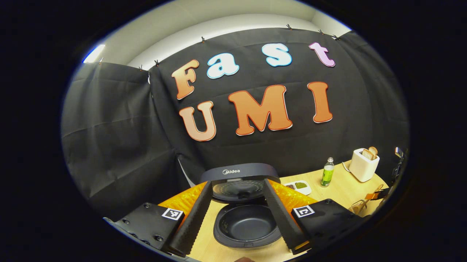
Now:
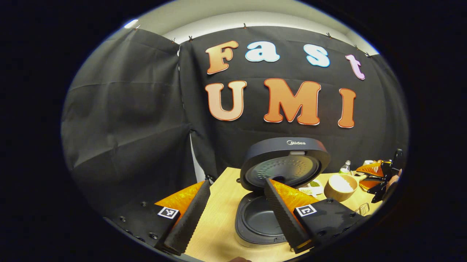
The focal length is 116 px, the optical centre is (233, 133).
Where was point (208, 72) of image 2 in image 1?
[177, 97]
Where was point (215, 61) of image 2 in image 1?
[181, 85]
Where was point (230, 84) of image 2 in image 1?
[198, 106]
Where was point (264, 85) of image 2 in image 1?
[229, 101]
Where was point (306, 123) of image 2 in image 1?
[278, 128]
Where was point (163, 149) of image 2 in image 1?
[156, 175]
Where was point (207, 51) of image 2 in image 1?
[173, 75]
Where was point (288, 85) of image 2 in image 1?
[252, 95]
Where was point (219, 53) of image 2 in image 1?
[184, 76]
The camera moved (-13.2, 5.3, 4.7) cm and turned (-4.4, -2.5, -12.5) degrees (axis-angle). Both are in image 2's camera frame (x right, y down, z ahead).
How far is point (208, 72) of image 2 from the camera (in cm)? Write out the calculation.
In image 1: (177, 97)
Lens distortion: too large to triangulate
Depth by eye ≈ 78.6 cm
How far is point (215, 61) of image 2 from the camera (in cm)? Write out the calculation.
In image 1: (181, 85)
Lens distortion: too large to triangulate
Depth by eye ≈ 73.8 cm
